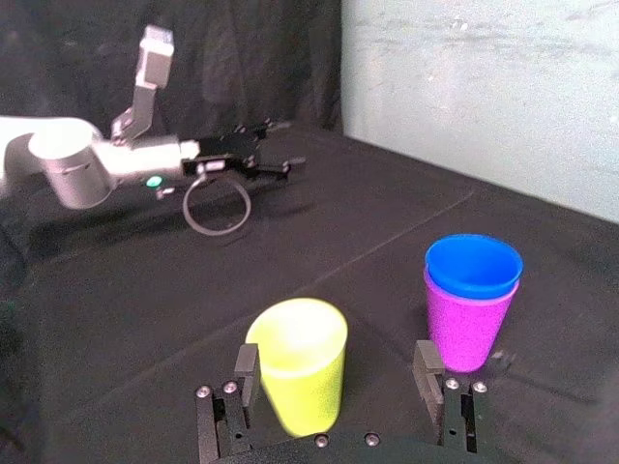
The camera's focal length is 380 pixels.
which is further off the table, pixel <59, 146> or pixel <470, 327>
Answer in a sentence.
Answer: Pixel <59, 146> is higher.
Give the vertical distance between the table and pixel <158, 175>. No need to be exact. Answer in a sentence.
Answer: Its height is 10cm.
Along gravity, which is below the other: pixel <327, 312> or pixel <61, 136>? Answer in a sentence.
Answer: Pixel <327, 312> is lower.
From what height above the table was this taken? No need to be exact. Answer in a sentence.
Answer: The camera is at 26cm.
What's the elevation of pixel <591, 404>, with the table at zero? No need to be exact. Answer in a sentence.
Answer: It's 0cm up.
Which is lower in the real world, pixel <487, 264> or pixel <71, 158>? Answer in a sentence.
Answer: Pixel <487, 264> is lower.
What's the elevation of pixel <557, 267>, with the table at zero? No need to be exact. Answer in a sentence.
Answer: It's 0cm up.
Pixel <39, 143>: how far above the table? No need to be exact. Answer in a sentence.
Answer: Its height is 16cm.
